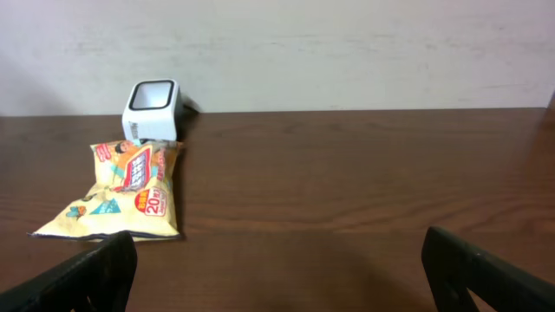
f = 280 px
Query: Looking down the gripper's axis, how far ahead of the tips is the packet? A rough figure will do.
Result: Around 18cm
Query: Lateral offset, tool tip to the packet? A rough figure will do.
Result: Left by 16cm
